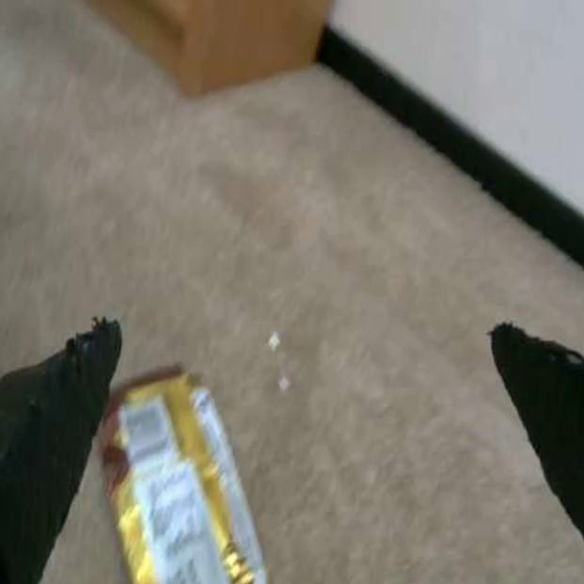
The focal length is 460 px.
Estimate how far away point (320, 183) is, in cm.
52.6
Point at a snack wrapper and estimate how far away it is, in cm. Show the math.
Location: (175, 490)
Endpoints: (120, 534), (244, 496)
Span in pixels = sqrt((244 - 120)^2 + (534 - 496)^2) = 130 px
Actual span: about 7.2 cm
Distance = focal length * actual span / span in pixels = 460 * 7.2 / 130 = 25.5 cm
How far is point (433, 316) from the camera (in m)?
0.455
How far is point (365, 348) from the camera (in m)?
0.393
